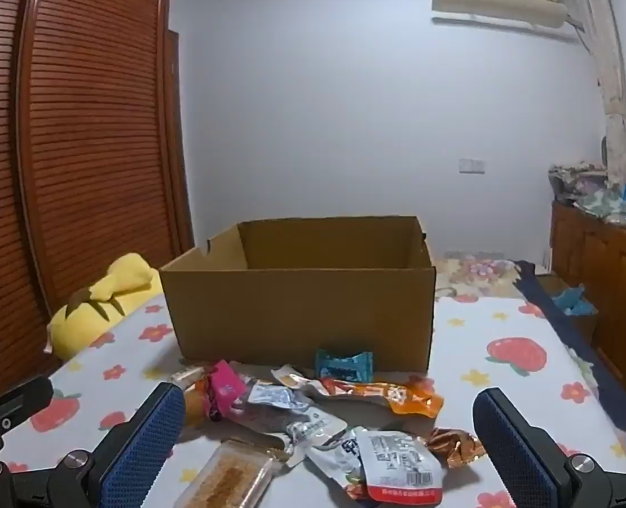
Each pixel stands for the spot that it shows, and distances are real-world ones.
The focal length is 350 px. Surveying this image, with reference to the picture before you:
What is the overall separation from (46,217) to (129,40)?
760mm

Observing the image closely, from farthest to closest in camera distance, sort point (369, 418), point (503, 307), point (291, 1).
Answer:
point (291, 1) > point (503, 307) > point (369, 418)

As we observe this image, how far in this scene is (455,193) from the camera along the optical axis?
2.083m

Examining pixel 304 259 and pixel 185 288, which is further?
pixel 304 259

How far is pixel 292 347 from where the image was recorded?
1.227 feet

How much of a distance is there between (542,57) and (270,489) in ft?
8.485

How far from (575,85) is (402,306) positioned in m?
2.442

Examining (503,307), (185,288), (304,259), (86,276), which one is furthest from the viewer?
(86,276)

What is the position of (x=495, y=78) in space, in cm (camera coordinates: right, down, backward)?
(113.7, -116.0, -179.3)

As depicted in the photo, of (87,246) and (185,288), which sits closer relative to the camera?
(185,288)

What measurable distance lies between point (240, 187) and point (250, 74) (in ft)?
2.654

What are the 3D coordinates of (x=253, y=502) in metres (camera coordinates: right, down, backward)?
(-0.046, 0.177, -0.201)

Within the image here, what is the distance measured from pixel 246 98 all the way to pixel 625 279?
96.37 inches

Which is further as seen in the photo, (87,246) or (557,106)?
(557,106)

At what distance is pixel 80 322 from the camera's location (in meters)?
0.640

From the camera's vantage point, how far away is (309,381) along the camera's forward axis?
0.321 m

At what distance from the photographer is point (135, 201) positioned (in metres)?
1.186

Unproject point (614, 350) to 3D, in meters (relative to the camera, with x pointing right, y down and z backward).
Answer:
(1.438, 0.420, -1.142)

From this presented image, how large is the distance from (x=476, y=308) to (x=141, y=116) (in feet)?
4.336

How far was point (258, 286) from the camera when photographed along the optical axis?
0.354 m

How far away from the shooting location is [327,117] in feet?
6.951

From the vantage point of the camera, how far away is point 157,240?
1317 millimetres

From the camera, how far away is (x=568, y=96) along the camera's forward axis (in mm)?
1677
